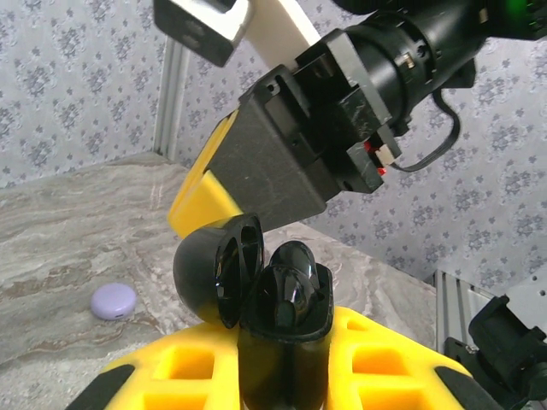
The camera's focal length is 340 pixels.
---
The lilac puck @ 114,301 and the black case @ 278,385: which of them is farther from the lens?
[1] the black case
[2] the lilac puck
2
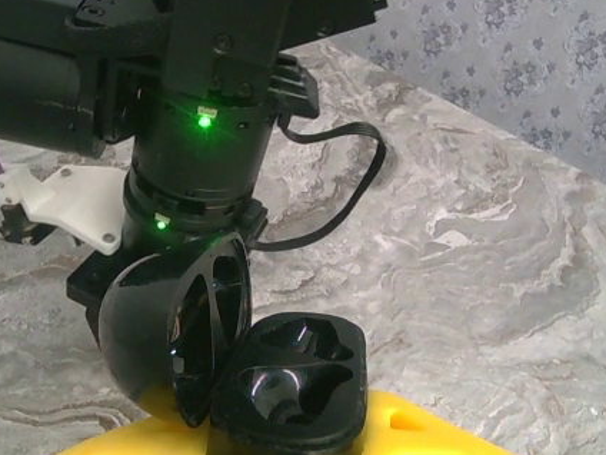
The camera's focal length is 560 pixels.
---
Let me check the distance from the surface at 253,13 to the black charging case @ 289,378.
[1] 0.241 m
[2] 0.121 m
2
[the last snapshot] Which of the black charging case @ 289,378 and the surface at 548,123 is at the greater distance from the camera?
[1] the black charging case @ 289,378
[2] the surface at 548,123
2
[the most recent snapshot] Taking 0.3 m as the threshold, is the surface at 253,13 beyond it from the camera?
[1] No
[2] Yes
1
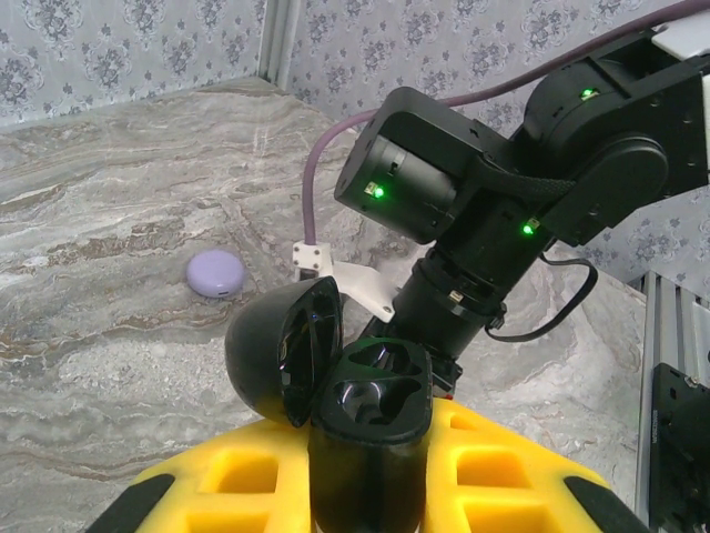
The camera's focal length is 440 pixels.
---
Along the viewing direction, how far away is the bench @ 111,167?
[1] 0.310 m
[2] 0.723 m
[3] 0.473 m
3
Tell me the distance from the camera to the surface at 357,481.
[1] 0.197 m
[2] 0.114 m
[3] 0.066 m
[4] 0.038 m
3
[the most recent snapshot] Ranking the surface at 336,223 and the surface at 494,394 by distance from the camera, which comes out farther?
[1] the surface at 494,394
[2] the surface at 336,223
2
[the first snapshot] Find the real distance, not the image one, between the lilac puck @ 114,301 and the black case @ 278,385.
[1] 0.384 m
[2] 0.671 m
1
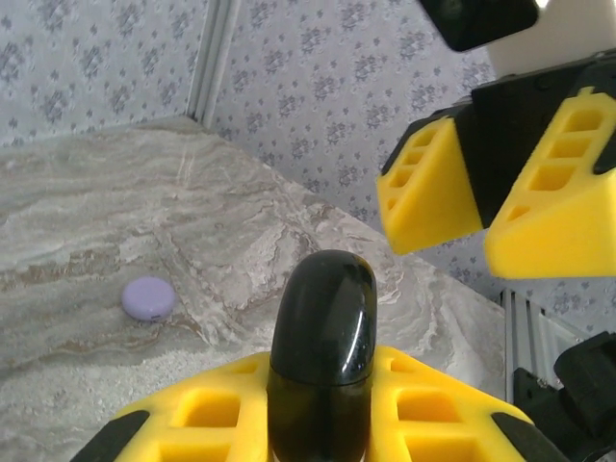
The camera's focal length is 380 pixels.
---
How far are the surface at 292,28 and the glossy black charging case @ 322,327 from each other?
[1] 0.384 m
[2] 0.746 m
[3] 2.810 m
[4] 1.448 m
2
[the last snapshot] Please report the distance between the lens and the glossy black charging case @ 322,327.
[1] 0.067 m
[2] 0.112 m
1
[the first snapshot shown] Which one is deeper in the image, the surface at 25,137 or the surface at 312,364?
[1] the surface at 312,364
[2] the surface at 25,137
2
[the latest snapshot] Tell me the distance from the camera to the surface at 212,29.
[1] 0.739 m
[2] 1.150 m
1
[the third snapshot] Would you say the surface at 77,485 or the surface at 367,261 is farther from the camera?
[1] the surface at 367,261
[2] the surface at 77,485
1
